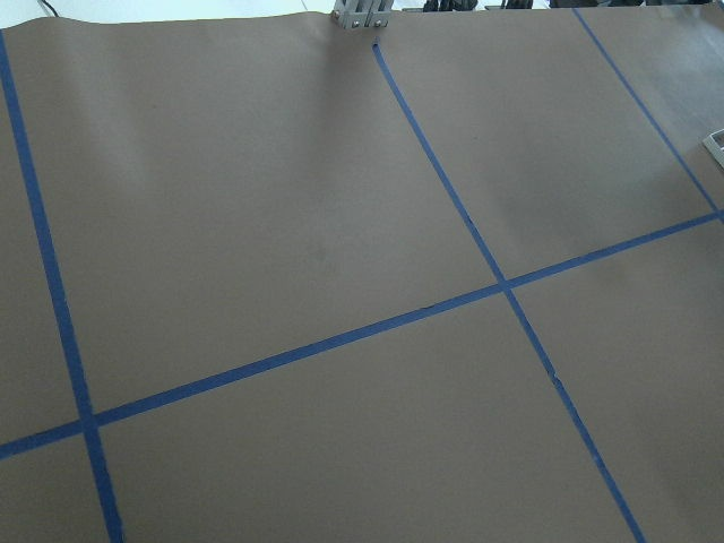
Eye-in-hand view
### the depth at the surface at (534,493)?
From the lens, the surface at (534,493) is about 46.2 centimeters away.

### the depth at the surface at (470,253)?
From the lens, the surface at (470,253) is about 55.9 centimeters away.

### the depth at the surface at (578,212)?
From the lens, the surface at (578,212) is about 63.9 centimeters away.

